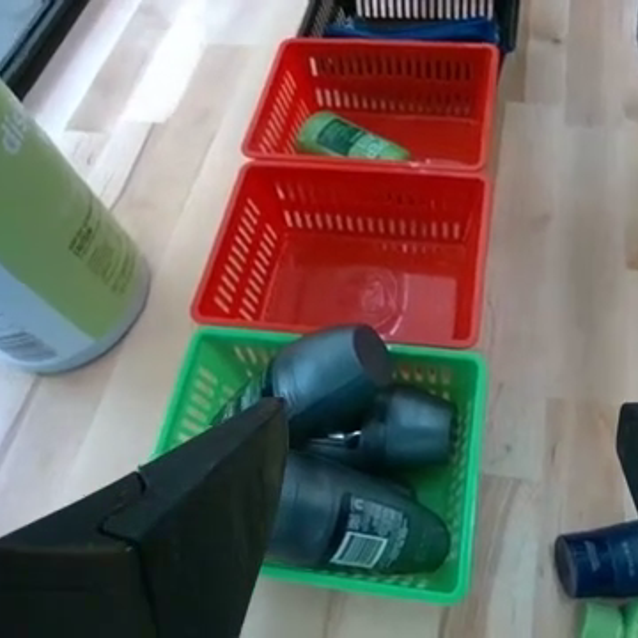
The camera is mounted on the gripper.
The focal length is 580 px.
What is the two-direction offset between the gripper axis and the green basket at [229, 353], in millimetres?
Left 104 millimetres and down 65 millimetres.
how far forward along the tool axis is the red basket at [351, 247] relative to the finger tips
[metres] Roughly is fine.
0.28 metres.
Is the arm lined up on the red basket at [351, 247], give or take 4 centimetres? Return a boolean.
False
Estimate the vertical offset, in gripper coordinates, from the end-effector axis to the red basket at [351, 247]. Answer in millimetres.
Down 27 millimetres.
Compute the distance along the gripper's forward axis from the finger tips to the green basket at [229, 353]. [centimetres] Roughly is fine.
19 centimetres.
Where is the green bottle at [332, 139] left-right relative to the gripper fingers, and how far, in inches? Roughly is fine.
Left 2 inches.
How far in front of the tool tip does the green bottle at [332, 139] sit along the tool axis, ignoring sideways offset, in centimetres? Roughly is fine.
31 centimetres.
